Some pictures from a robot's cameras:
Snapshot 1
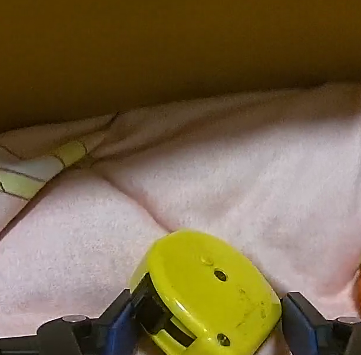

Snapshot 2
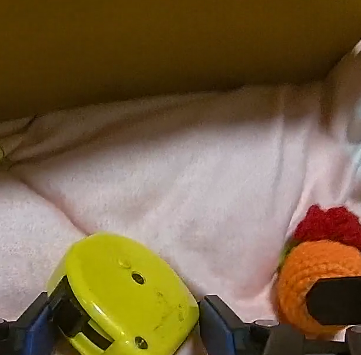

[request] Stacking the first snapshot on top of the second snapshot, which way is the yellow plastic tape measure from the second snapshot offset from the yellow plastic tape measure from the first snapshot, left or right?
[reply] Left.
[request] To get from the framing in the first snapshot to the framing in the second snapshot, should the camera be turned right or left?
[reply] Right.
